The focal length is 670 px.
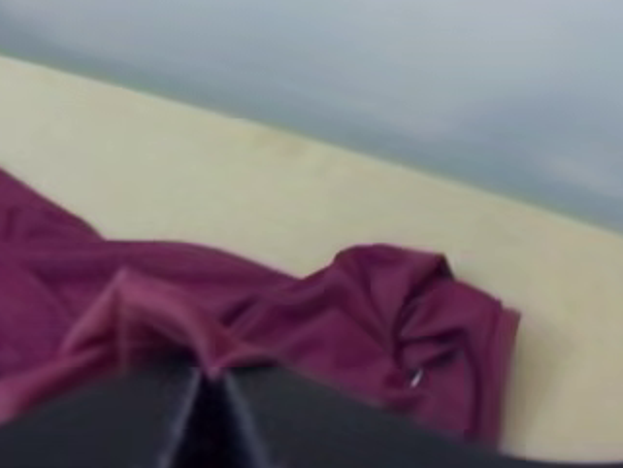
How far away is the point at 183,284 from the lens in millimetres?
424

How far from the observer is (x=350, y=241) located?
0.46 metres

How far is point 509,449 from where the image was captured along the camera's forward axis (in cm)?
35.5

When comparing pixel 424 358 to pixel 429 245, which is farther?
pixel 429 245

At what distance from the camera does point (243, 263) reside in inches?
16.80

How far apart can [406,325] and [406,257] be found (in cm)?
4.9

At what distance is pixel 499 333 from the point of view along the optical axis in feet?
1.20

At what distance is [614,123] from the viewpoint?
1.731 ft

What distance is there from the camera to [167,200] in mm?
494

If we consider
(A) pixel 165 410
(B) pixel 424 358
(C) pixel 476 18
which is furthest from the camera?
(C) pixel 476 18

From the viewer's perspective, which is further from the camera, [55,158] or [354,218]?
[55,158]

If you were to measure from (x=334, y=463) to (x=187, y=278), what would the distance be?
383 mm

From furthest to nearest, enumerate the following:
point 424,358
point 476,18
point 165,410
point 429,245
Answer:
point 476,18, point 429,245, point 424,358, point 165,410

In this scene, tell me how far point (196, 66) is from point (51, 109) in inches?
7.62

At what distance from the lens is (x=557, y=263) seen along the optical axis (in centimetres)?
43.8

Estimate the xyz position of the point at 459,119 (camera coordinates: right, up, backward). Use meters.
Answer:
(0.139, 0.104, -0.606)

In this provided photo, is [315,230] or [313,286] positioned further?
[315,230]

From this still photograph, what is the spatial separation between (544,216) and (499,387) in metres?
0.16

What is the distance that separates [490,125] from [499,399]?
12.02 inches

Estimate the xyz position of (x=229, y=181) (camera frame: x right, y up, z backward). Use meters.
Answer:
(-0.062, 0.040, -0.505)

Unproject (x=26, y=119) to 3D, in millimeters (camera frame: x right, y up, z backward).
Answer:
(-262, 105, -570)

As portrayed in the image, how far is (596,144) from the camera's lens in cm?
55.1

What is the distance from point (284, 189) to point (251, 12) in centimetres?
22.8
